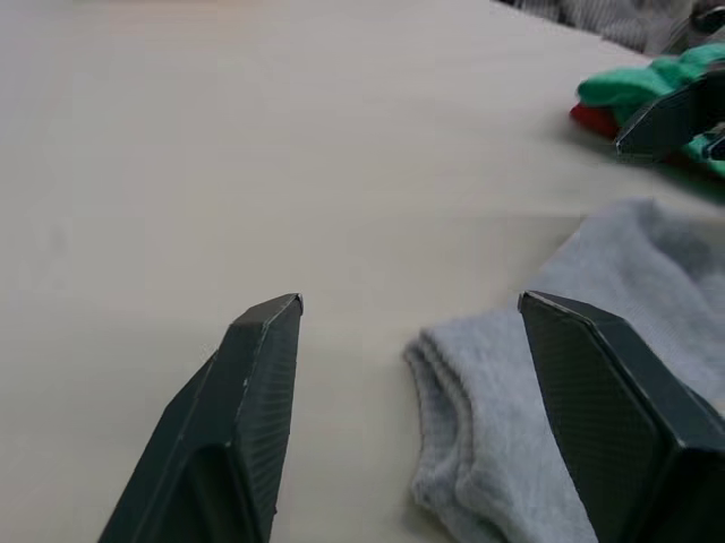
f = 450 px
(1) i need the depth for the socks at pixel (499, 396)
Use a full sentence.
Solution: The camera sees the socks at pixel (499, 396) at a depth of 14.7 centimeters.
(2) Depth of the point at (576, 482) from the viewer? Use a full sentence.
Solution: From the lens, the point at (576, 482) is about 7.3 centimeters away.
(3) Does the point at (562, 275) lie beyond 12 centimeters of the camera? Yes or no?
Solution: Yes.
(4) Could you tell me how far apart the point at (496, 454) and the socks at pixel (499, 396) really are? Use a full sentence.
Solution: The socks at pixel (499, 396) lies at a distance from the point at (496, 454) of about 2.0 centimeters.
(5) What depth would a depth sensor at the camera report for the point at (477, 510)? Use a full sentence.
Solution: The point at (477, 510) has a depth from the camera of 12.1 centimeters.
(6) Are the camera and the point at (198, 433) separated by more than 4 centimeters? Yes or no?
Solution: Yes.
